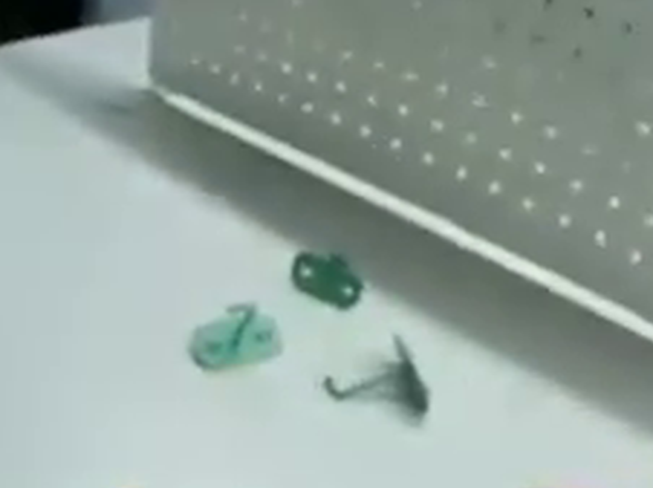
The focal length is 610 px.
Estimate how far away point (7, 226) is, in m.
0.36
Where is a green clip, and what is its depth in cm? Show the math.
Location: (322, 275)
Edges: (296, 263), (362, 292)
Apparent size = sqrt((362 - 296)^2 + (292 - 263)^2) = 72 px
Physical size ≈ 4.1 cm
Distance = focal length * physical size / apparent size = 610 * 4.1 / 72 = 34.7 cm
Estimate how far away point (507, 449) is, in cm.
27.0
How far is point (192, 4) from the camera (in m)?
0.49
